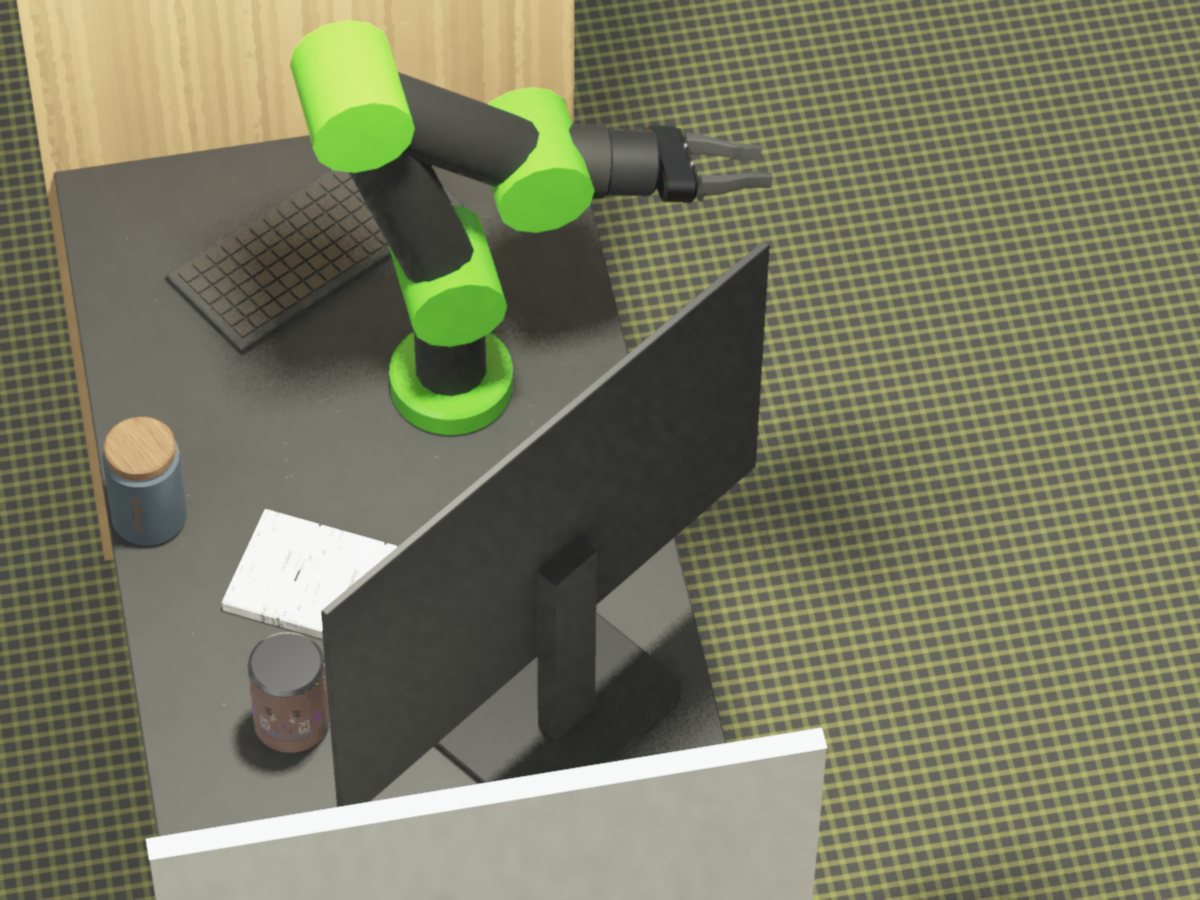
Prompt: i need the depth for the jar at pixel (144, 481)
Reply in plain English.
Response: 4.17 metres.

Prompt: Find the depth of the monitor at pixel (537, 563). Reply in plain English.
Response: That's 3.91 metres.

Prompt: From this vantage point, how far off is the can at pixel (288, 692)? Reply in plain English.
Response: That's 4.03 metres.

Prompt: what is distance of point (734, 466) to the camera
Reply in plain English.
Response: Point (734, 466) sits about 4.12 metres away.

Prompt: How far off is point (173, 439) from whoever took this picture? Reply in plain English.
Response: Close to 4.18 metres.

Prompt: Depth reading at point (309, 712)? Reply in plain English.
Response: The camera is 4.07 metres from point (309, 712).

